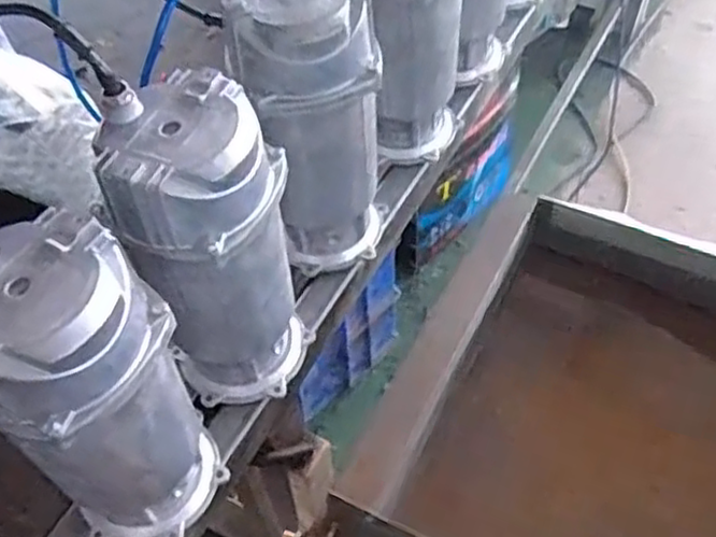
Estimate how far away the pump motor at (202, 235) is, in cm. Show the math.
Opposite edges: (165, 79), (258, 401)
Physical span: about 28.4 cm
Span in the image = sqrt((258 - 165)^2 + (401 - 79)^2) = 335 px
Focal length: about 750 px
Depth = focal length * physical span / span in the image = 750 * 28.4 / 335 = 63.6 cm
